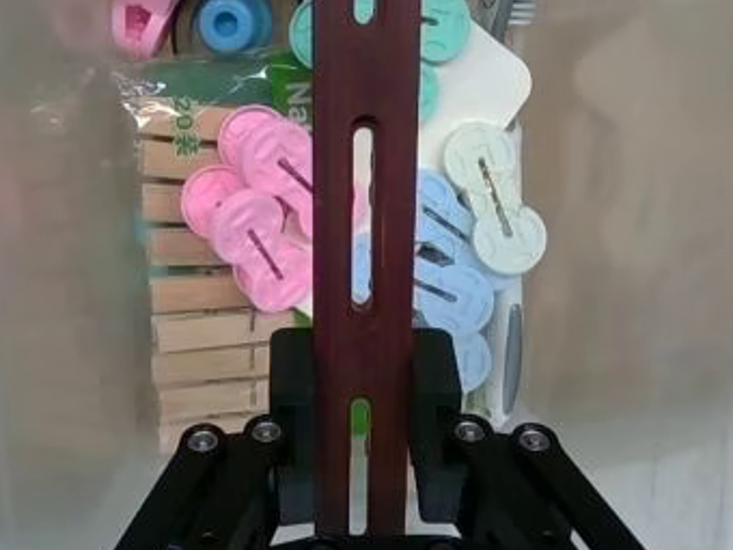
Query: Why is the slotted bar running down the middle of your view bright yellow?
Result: The slotted bar isn't yellow; it's a dark reddish brown.
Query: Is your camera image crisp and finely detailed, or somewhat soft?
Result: The image is somewhat soft, with fine details a little blurred.
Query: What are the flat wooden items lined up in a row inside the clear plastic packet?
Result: Clothespins
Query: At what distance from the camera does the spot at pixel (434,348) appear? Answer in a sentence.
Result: The depth is 16.8 centimetres.
